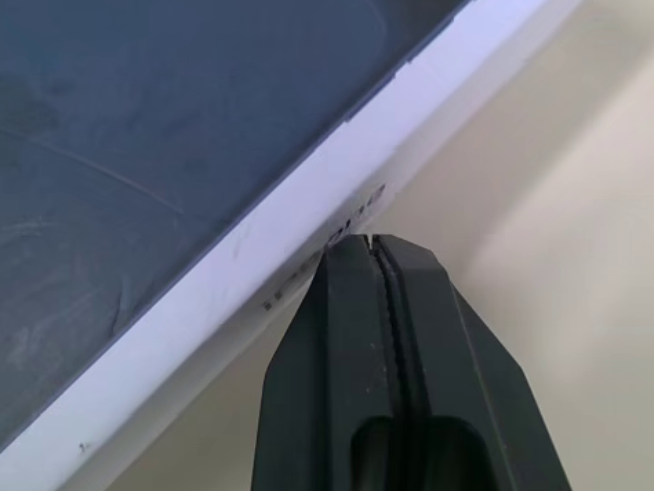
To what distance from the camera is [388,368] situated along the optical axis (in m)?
0.065

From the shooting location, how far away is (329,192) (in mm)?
78

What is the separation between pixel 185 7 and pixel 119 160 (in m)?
0.029

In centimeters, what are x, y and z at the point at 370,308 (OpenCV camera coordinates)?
(0.6, 0.8, 7.1)

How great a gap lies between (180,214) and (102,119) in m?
0.021

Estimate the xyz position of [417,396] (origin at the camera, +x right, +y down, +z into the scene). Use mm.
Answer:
(10, 17, 62)

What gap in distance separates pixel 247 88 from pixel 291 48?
1.0 centimetres

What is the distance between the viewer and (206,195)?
0.272 feet

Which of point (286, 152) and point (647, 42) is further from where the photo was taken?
point (647, 42)

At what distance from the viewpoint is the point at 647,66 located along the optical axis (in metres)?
0.122

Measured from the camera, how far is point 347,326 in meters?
0.068

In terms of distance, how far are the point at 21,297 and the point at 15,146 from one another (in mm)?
25

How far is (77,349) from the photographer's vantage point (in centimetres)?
7.8

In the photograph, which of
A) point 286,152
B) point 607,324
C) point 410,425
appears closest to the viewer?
point 410,425

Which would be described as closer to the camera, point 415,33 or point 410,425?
point 410,425

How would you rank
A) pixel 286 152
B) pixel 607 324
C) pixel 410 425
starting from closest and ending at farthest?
pixel 410 425 < pixel 286 152 < pixel 607 324

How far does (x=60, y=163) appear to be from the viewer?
0.278ft

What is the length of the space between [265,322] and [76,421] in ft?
0.104

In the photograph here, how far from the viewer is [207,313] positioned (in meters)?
0.075

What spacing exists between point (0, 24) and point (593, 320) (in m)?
0.125

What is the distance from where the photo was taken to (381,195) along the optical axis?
3.65 inches

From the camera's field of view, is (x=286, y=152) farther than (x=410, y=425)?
Yes

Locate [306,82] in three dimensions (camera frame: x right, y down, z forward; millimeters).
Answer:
(-3, -27, 87)
